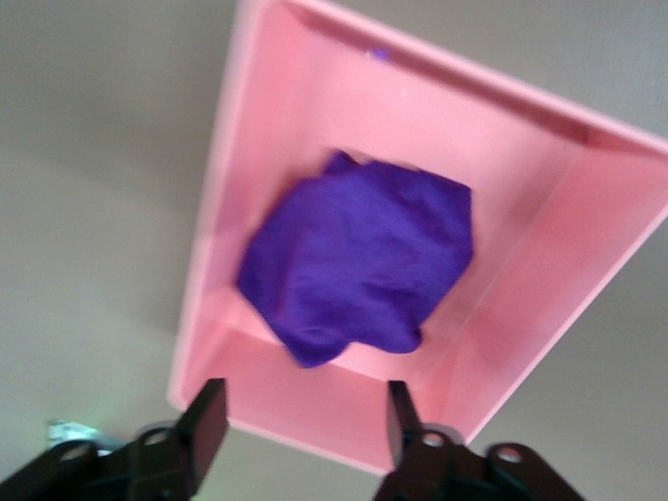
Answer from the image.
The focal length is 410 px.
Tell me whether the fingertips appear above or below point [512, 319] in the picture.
below

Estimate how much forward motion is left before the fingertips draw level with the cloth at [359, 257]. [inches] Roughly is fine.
7 in

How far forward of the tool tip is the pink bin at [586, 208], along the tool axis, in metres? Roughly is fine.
0.12 m

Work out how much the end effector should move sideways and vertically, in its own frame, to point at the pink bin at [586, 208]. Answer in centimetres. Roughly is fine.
right: 19 cm; up: 8 cm

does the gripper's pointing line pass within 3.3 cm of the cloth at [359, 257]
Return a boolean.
false

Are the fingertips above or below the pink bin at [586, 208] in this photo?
below

